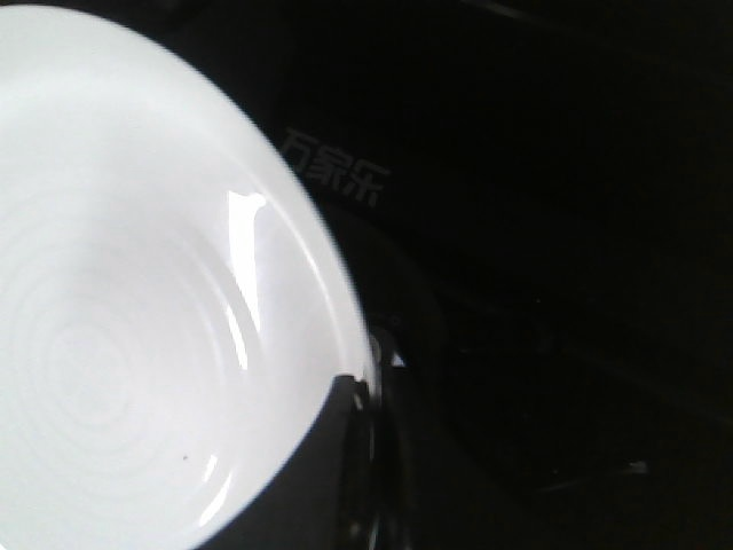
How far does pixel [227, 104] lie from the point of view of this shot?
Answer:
12.3 centimetres
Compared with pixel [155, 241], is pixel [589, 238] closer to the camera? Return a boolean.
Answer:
False
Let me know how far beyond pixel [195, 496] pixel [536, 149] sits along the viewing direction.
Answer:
6.1 centimetres
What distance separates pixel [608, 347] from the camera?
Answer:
18.1 centimetres
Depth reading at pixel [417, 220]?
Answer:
19.7 centimetres
